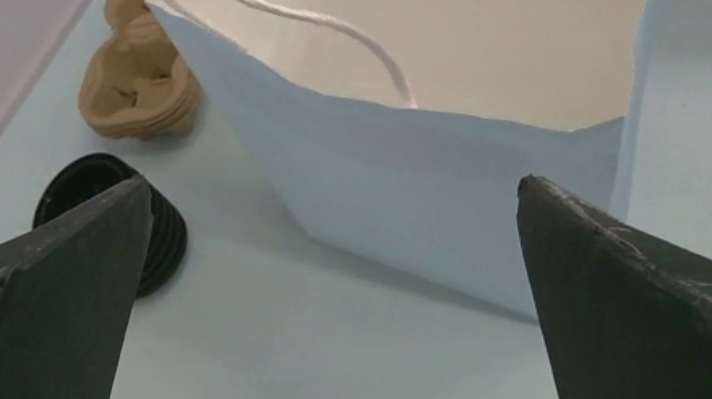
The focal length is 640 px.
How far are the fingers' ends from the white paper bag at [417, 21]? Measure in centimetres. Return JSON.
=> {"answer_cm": 23.8}
